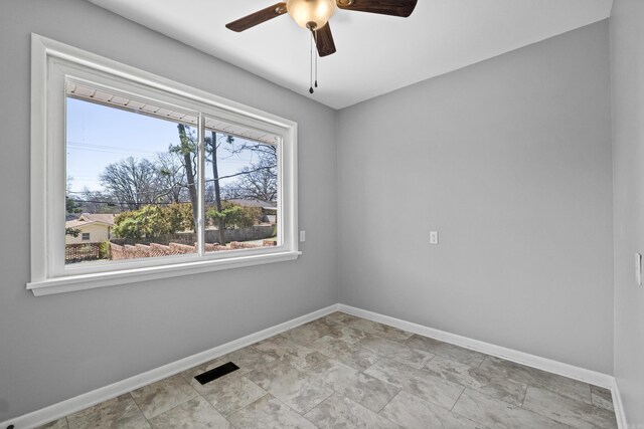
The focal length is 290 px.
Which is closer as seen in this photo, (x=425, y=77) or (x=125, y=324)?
(x=125, y=324)

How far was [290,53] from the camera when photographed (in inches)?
95.0

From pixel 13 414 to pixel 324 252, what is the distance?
103 inches

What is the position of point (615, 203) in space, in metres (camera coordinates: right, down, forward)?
(1.89, -0.07, 1.90)

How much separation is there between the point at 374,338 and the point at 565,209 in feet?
6.14

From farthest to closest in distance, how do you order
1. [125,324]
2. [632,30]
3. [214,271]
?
1. [214,271]
2. [125,324]
3. [632,30]

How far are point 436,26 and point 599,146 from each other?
138cm

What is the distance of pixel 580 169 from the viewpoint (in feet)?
6.82

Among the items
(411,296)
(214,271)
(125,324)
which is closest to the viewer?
(125,324)

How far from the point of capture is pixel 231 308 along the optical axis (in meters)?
2.57

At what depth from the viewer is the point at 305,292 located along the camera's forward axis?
3.23 meters

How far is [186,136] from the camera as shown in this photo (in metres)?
2.41

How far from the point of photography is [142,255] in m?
2.15

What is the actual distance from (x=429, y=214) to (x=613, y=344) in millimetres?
1533

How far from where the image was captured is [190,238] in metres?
2.41

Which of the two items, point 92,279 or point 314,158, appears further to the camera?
point 314,158

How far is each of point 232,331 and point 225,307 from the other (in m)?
0.23

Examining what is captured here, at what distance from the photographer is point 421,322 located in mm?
2904

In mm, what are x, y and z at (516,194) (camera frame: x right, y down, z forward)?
(1542, -159, 2336)

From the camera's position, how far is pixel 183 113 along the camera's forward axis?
2.37 m

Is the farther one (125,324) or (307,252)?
(307,252)

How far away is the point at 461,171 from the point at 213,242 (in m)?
2.27

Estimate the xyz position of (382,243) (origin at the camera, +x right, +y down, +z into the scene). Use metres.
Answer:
(0.66, 0.32, 3.20)
